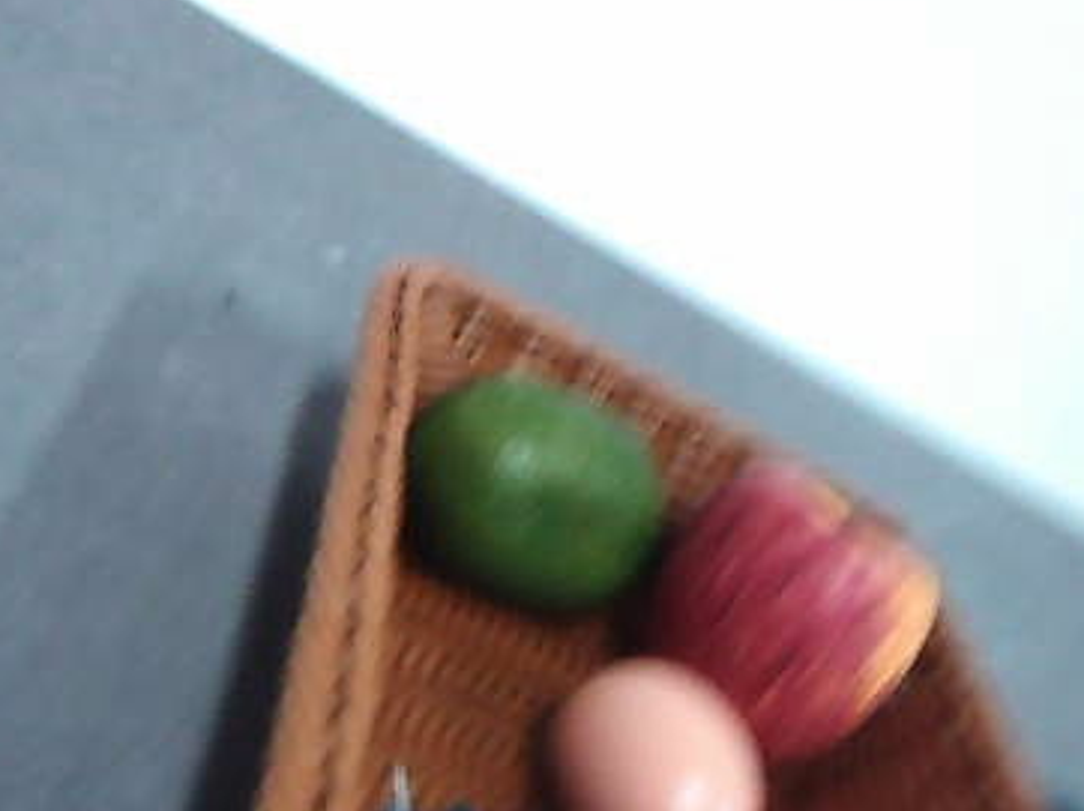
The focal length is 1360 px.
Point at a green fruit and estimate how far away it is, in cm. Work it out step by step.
Pixel: (531, 489)
Endpoints: (496, 601), (570, 386)
Span in the image = sqrt((570 - 496)**2 + (601 - 386)**2) = 227 px
Actual span ~ 6.1 cm
Depth = focal length * actual span / span in the image = 1360 * 6.1 / 227 = 36.5 cm
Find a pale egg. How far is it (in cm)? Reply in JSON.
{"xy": [663, 770], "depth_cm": 29.9}
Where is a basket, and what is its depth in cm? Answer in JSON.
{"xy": [339, 644], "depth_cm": 23.8}
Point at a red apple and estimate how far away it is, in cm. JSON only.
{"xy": [792, 608], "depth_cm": 34.9}
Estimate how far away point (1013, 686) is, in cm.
57.4
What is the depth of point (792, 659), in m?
0.351
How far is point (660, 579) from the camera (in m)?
0.374
